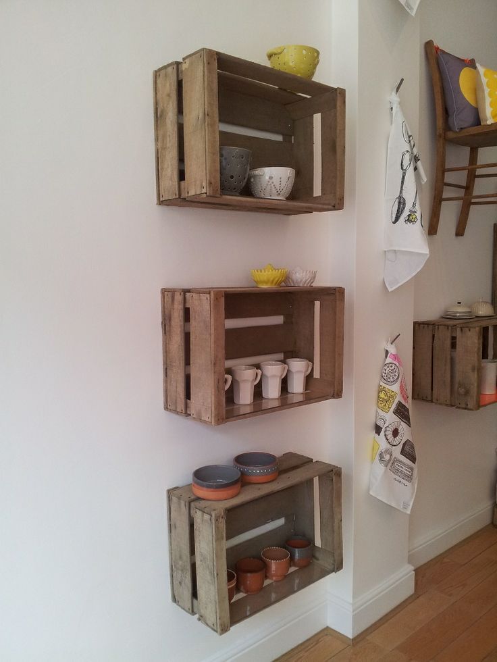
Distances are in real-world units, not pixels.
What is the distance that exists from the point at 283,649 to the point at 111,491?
90 cm

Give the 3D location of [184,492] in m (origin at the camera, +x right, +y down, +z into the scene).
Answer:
(-0.18, 0.44, 1.58)

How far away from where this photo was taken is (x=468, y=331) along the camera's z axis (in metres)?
2.20

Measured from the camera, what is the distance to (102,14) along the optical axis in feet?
4.51

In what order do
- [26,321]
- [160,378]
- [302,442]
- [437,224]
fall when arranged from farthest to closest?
[437,224] → [302,442] → [160,378] → [26,321]

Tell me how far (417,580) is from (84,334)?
178cm

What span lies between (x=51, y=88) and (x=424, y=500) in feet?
6.99

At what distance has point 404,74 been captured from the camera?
2.02 m

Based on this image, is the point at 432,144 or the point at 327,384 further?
the point at 432,144

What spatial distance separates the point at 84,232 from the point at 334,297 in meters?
0.75

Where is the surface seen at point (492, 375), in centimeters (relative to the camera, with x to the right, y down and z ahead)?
(100, 18, 237)

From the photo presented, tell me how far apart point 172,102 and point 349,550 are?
1535 millimetres

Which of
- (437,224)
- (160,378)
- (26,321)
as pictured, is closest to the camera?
(26,321)

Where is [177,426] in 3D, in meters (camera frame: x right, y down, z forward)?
(-0.20, 0.27, 1.62)

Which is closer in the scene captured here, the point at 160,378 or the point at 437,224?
the point at 160,378

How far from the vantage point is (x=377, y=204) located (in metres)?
1.97

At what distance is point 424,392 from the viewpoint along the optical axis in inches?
91.3

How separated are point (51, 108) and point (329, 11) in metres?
1.08

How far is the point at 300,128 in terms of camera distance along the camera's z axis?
181 cm

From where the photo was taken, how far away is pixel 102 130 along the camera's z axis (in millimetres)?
1396

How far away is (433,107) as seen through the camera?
7.70ft

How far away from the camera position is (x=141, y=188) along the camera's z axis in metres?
1.48

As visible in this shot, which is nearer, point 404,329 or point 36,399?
point 36,399
